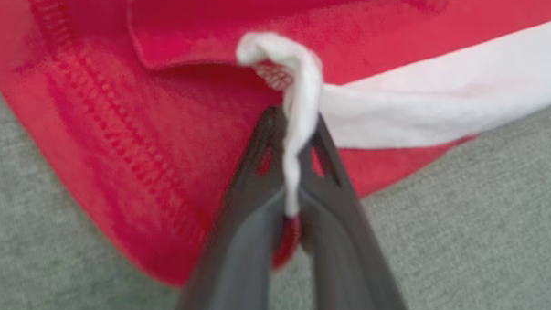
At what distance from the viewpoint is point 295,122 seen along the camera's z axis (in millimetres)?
88

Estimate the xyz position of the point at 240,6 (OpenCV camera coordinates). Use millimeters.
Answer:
(-8, -33, 95)

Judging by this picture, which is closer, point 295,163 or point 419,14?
point 295,163

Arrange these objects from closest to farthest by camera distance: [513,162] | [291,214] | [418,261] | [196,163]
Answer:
[291,214] → [196,163] → [418,261] → [513,162]

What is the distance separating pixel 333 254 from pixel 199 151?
0.044m

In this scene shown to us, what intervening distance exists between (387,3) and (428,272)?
0.076m

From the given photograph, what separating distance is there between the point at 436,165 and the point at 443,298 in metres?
0.037

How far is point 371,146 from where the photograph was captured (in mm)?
120

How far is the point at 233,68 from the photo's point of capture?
106 millimetres

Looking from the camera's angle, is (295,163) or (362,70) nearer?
(295,163)

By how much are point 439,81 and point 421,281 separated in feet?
0.184

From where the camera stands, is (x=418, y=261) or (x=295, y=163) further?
(x=418, y=261)

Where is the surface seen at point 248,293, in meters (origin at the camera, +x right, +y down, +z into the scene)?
(-0.004, 0.019, 0.066)

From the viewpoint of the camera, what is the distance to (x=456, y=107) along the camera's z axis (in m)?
0.126

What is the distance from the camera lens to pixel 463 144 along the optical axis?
5.50 inches

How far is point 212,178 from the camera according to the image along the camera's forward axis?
103 millimetres

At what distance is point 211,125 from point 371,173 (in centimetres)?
4.6

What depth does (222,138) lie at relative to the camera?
0.105 meters

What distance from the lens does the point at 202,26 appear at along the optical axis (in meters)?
0.098

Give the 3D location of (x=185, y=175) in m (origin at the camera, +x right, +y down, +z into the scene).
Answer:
(-0.020, 0.004, 0.101)

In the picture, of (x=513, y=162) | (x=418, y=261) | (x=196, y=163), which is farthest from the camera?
(x=513, y=162)

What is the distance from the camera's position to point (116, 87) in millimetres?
95

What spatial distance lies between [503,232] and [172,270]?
10.3 centimetres
